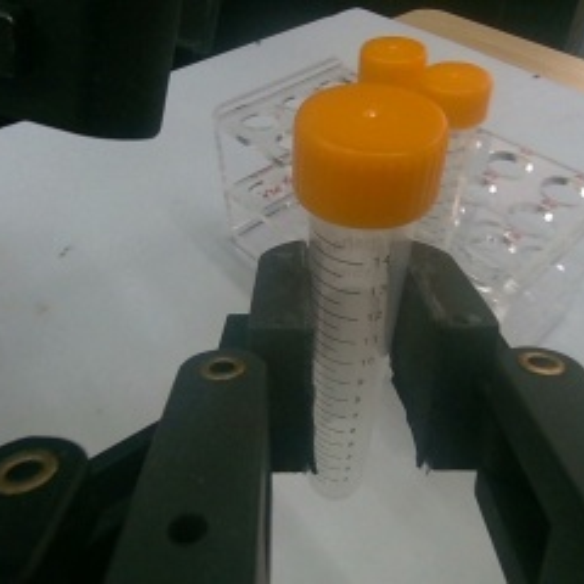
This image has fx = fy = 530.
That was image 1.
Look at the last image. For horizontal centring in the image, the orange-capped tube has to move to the left.
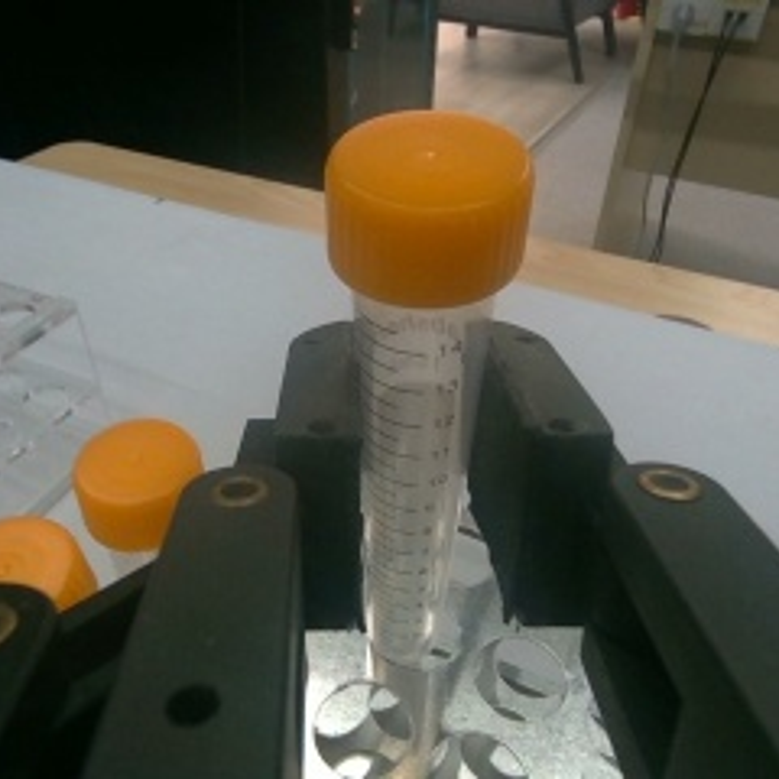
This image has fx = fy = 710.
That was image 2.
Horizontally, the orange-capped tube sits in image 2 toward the left.
